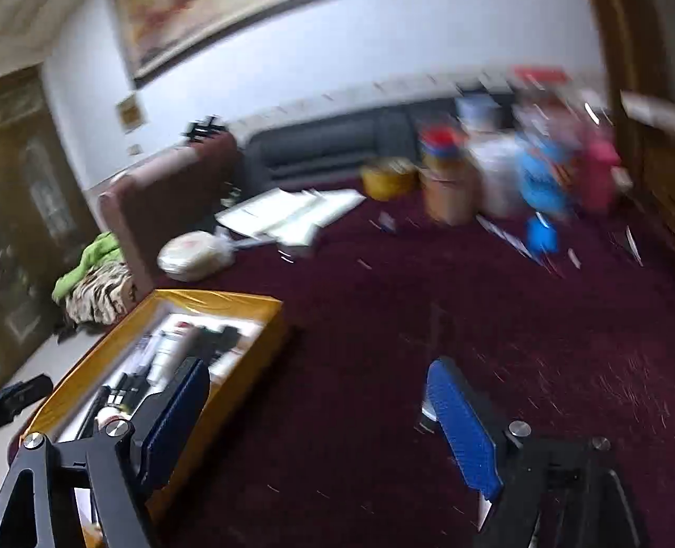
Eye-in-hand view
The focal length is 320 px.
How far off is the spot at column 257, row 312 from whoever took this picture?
The camera is separated from the spot at column 257, row 312 by 34.7 cm.
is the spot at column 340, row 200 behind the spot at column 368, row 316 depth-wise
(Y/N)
Y
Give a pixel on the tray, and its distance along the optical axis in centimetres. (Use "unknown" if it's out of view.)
column 218, row 297, 36.6 cm
